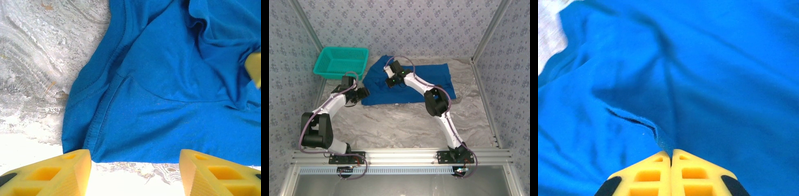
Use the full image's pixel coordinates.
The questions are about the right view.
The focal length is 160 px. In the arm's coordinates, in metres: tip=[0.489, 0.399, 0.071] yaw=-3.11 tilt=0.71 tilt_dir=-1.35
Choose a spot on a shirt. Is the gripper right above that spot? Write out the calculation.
Shirt: at (721, 81)
Where the gripper would land: (678, 153)
Error right in the picture ≈ 0.040 m
Error up in the picture ≈ 0.058 m
Picture right, in the arm's axes = (cos(yaw), sin(yaw)) = (cos(-3.11), sin(-3.11)) = (-1.000, -0.032)
Picture up, in the arm's axes = (-sin(yaw), cos(yaw)) = (0.032, -1.000)
Move = error right × picture right + error up × picture up = 0.040 × (-1.000, -0.032) + 0.058 × (0.032, -1.000) = (-0.038, -0.059) m
New position = tip + move = (0.489, 0.399) + (-0.038, -0.059) = (0.451, 0.340) m
Length of the move = √((-0.038)² + (-0.059)²) = 0.070 m
Lined up (within 0.02 m)? 0.070 ≥ 0.02, so no
